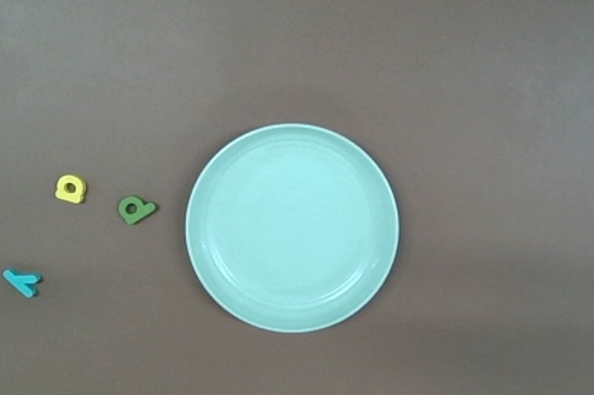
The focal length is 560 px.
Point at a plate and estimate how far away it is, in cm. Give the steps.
Location: (294, 211)
Edges: (186, 227), (398, 227)
Apparent span = 398 - 186 = 212 px
Actual span ≈ 20.0 cm
Depth = focal length * actual span / apparent span = 560 * 20.0 / 212 = 52.8 cm
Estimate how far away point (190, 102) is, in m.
0.530
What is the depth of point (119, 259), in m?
0.553
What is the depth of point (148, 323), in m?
0.565
